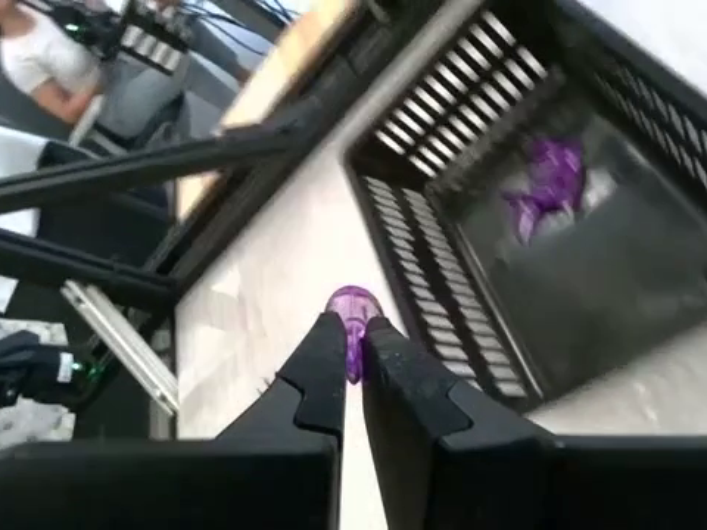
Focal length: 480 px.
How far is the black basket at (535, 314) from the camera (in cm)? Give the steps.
Real size ≈ 14.8 cm
Edges: (403, 91), (695, 325)
Size in the image = √((695 - 403)² + (325 - 91)²) = 374 px
Distance from the camera = focal length × real size / size in the image = 480 × 14.8 / 374 = 19.0 cm
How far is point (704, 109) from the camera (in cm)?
12.3
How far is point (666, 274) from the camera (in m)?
0.164
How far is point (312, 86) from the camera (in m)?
0.361
